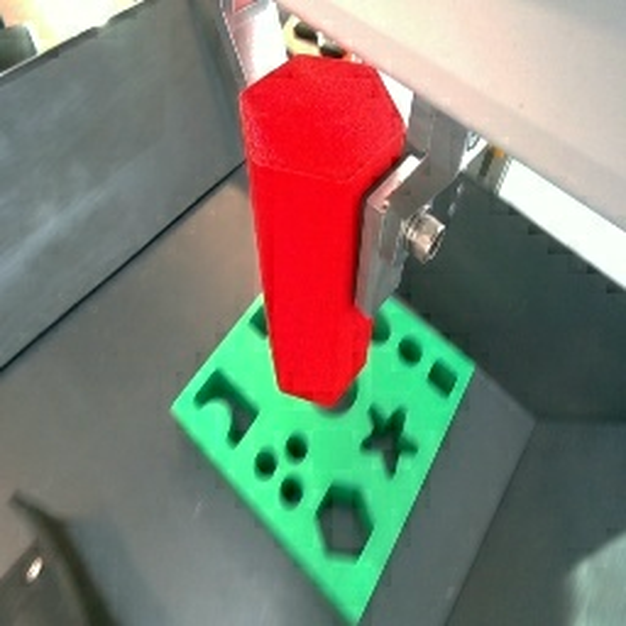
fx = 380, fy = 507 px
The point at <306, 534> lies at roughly 0.34 m from the camera.
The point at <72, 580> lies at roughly 0.32 m from the camera.
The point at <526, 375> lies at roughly 0.42 m from the camera.
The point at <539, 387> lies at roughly 0.42 m from the camera.
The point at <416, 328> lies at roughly 0.43 m from the camera.
